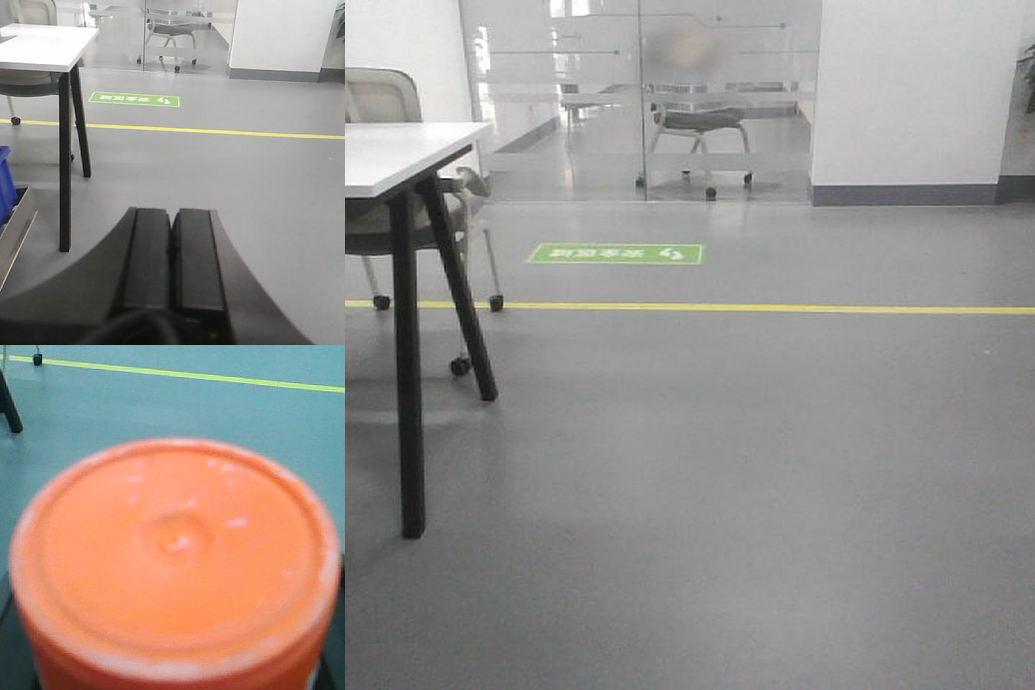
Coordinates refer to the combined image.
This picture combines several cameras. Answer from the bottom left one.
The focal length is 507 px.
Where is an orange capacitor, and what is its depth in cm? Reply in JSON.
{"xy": [173, 545], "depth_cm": 7.9}
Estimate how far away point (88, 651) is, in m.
0.07
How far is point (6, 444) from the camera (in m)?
1.97
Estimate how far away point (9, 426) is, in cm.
208.7
